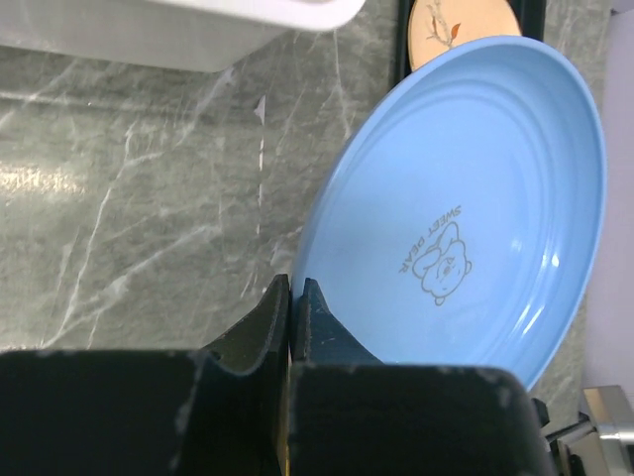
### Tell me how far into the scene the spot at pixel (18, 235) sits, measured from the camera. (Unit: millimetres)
Approx. 265 millimetres

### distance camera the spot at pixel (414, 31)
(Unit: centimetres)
Approx. 40.4 centimetres

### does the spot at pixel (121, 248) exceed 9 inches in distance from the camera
Yep

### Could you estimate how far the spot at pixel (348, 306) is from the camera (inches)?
Approx. 6.5 inches

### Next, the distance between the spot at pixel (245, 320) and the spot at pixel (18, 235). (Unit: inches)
Approx. 9.9 inches

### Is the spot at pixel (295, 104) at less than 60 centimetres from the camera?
Yep

